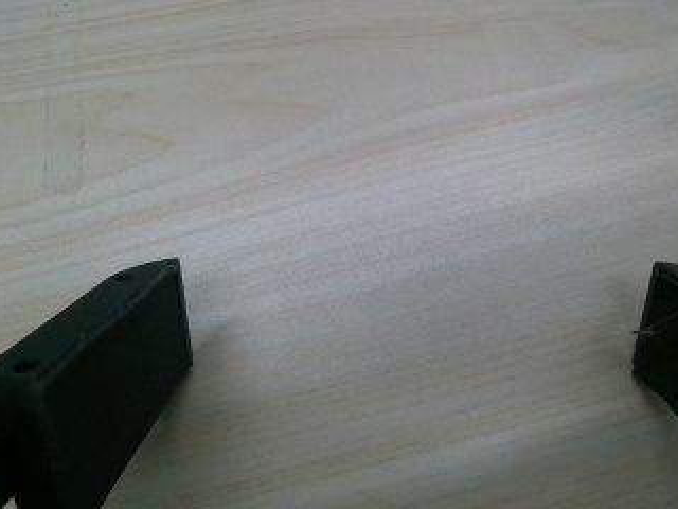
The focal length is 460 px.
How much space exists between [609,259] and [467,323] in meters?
0.038

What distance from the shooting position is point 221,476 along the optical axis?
3.59 inches

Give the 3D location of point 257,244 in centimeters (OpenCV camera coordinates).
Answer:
(-1.9, -0.2, 11.3)

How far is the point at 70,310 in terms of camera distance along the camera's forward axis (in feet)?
0.235

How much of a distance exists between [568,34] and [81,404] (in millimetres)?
156

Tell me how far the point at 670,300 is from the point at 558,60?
0.291 ft

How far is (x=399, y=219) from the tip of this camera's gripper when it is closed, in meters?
0.016

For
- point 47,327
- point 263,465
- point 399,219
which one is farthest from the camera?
point 399,219

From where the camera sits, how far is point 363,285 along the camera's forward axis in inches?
4.18

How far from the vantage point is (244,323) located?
10.4 centimetres

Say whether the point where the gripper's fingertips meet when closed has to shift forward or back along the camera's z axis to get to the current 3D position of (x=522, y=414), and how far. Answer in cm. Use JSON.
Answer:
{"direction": "back", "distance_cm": 2.1}

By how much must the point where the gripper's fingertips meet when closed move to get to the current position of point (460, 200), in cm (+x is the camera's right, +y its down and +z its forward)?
(1.3, -2.1, 0.2)

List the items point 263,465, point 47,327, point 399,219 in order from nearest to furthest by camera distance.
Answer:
1. point 47,327
2. point 263,465
3. point 399,219

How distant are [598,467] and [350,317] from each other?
5.8 centimetres

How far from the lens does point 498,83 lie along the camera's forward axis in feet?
0.428

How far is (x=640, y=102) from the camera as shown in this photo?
0.406ft

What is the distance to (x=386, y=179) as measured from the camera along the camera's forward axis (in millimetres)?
118

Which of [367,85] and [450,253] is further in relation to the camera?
[367,85]

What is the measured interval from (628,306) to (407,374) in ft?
0.172

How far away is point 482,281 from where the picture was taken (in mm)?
104

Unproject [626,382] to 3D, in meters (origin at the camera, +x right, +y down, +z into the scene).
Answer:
(0.060, 0.027, 0.092)

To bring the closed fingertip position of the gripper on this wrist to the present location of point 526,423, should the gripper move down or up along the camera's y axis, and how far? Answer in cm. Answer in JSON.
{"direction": "down", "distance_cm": 2.7}

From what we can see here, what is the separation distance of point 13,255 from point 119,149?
0.120 ft

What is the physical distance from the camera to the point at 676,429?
0.287 ft

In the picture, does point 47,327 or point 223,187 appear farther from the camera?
point 223,187

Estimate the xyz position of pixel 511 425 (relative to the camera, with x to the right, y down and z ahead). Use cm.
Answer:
(3.5, 3.5, 9.1)

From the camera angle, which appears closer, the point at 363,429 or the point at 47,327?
the point at 47,327
